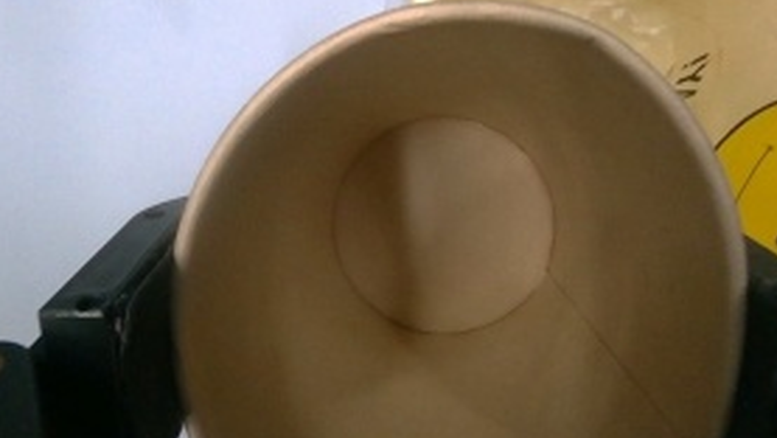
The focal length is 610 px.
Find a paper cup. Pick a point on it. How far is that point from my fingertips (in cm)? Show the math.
Where the fingertips would meet: pixel (406, 242), depth ≈ 11.2 cm
Paper cup: pixel (458, 279), depth ≈ 14.5 cm
Ahead = object depth − fingertip depth = 14.5 − 11.2 = 3.3 cm
Right of the fingertips ≈ 1.5 cm
Down from the fingertips ≈ 1.1 cm
Total distance = √(ahead² + right² + down²) = √(3.3² + 1.5² + 1.1²) = 3.8 cm
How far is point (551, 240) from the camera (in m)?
0.134
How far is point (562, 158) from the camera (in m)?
0.100
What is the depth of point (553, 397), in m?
0.097
